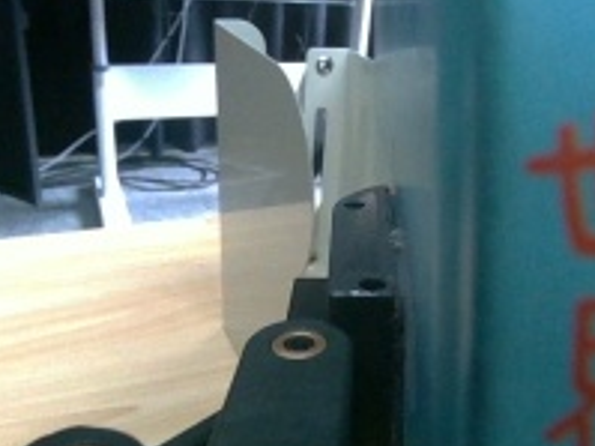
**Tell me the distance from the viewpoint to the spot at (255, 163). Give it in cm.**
27.3 cm.

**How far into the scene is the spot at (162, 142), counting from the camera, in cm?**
219.5 cm.

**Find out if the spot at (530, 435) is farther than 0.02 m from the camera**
Yes.

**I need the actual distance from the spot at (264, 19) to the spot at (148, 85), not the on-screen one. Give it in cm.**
46.1 cm.

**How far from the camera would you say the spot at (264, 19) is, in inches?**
80.8 in.

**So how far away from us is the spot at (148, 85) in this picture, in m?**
1.824 m.

